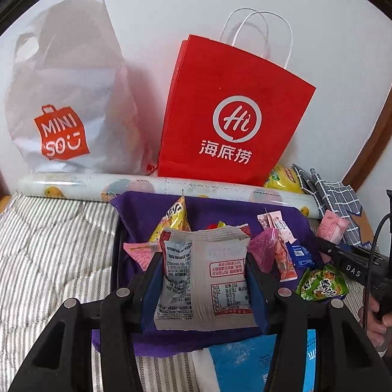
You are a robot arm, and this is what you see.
depth of the white plastic bag at (67, 99)
A. 25.2cm
B. 17.6cm
=> B. 17.6cm
Please tell me the depth of the red paper bag at (231, 120) as seen from the camera.
A. 18.1cm
B. 28.3cm
=> B. 28.3cm
How far is the wide silver snack packet at (207, 271) from me, looking through this camera?
A. 10.2cm
B. 44.1cm
C. 27.1cm
D. 16.6cm
=> A. 10.2cm
Say how far the purple fabric bin at (288, 219) is from the red paper bag at (231, 120).
A. 21.2cm
B. 45.6cm
=> A. 21.2cm
Say the depth of the magenta wrapper at (263, 248).
A. 27.8cm
B. 40.6cm
C. 19.1cm
=> C. 19.1cm
Depth estimate for the spot at pixel (120, 246), please.
A. 40.9cm
B. 19.5cm
=> B. 19.5cm
Which is nearer to the camera, would you say: the green packet at (323, 285) or the purple fabric bin at (288, 219)?
A. the green packet
B. the purple fabric bin
=> A. the green packet
